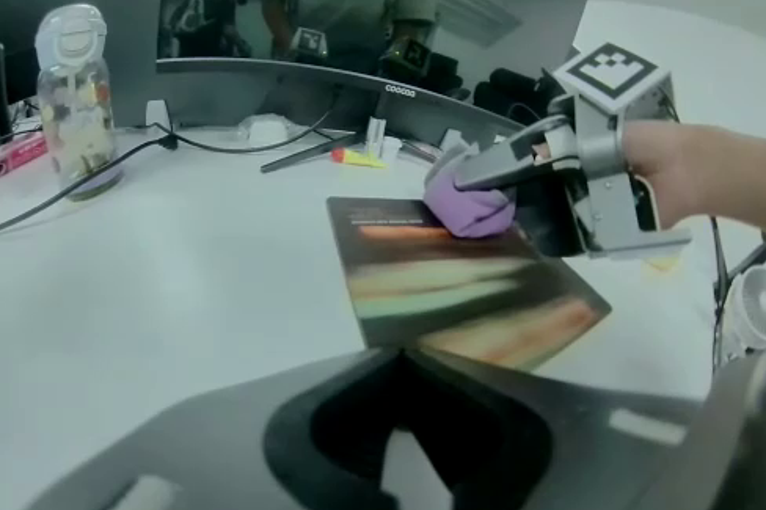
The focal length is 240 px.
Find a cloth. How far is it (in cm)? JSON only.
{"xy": [471, 214], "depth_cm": 20.2}
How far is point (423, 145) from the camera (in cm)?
44.4
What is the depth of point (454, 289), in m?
0.16
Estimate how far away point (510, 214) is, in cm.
20.9
